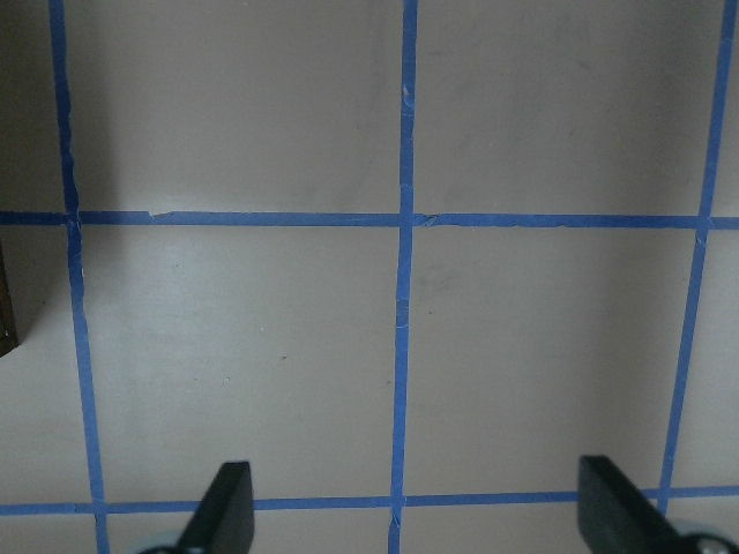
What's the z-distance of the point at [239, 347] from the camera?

Maybe 44 centimeters.

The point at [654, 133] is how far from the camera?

Its depth is about 42 centimeters.

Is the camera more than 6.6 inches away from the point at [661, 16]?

yes

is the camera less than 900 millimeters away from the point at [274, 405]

yes

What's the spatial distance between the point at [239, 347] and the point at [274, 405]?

The distance is about 6 centimeters.

